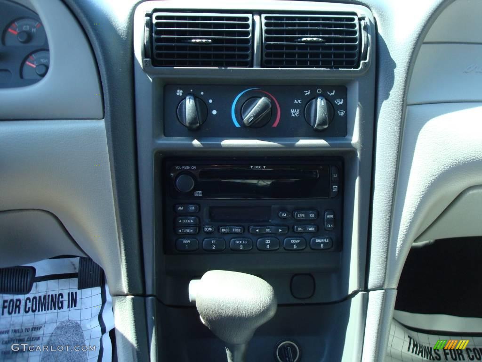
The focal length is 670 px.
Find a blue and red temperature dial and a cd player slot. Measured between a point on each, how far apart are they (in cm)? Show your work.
Blue and red temperature dial: pixel (255, 109), depth ≈ 66.4 cm
Cd player slot: pixel (258, 175), depth ≈ 70.2 cm
Difference in the image plane ≈ 6.5 cm
Depth difference = 70.2 - 66.4 = 3.8 cm
Distance = sqrt(difference in the image plane^2 + depth difference^2) = sqrt(6.5^2 + 3.8^2) = 7.5 cm
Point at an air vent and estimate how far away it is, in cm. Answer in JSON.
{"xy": [201, 40], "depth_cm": 64.9}
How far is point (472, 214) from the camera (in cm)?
76.7
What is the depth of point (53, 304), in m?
0.91
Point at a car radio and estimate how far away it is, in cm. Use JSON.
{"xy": [253, 205], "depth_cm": 70.5}
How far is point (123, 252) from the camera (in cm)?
67.0
